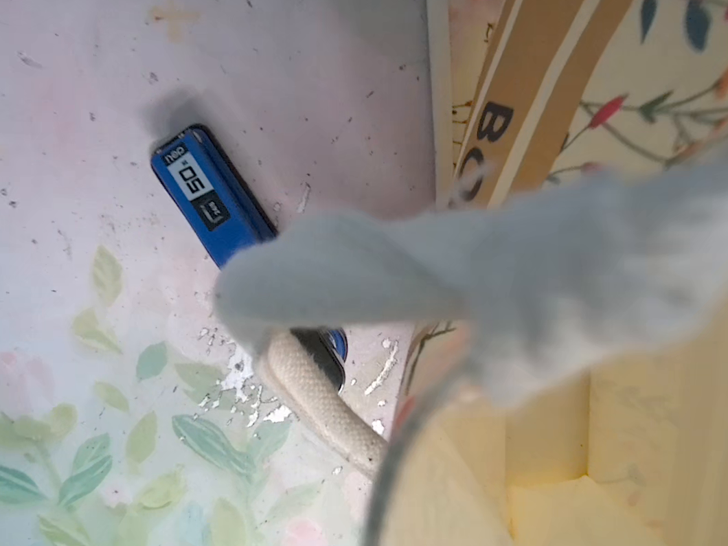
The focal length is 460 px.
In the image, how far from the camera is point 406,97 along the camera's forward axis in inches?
10.90

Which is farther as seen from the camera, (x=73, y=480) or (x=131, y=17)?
(x=73, y=480)

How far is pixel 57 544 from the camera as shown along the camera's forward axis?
11.88 inches

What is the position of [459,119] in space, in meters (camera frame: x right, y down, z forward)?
(0.056, -0.082, 0.277)

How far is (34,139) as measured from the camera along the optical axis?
0.252m

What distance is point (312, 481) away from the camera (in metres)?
0.321

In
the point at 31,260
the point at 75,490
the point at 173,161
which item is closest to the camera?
the point at 173,161

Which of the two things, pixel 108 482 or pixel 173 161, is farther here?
pixel 108 482

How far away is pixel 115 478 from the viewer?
0.299m

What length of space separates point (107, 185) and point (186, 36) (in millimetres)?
86

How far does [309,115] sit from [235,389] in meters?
0.166

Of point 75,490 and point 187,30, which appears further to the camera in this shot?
point 75,490

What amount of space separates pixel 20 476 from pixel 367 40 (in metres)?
0.331

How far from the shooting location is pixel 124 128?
0.846ft

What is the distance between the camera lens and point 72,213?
0.860 ft

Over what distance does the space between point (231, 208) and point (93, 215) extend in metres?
0.089

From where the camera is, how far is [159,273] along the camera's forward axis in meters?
0.276

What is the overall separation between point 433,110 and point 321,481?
0.244 m

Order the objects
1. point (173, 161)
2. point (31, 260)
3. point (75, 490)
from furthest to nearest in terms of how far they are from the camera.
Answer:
point (75, 490) > point (31, 260) > point (173, 161)

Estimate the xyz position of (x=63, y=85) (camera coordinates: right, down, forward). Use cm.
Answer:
(-15.6, -9.0, 25.0)

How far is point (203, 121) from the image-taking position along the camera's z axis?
26.3 centimetres

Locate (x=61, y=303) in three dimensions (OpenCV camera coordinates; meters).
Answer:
(-0.177, 0.018, 0.271)

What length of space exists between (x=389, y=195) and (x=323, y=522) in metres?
0.227
